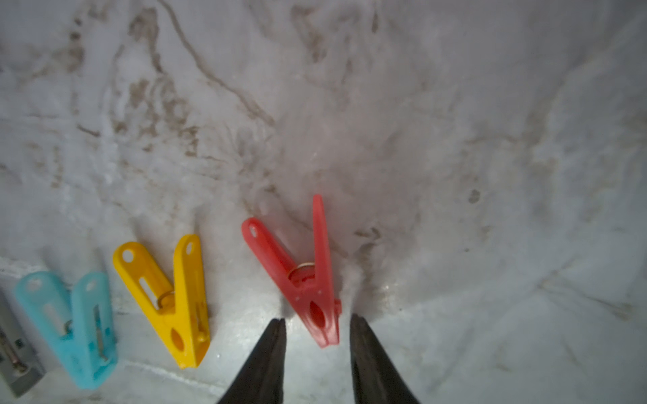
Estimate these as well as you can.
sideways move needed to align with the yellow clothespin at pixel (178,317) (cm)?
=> My estimate is 5.7 cm to the left.
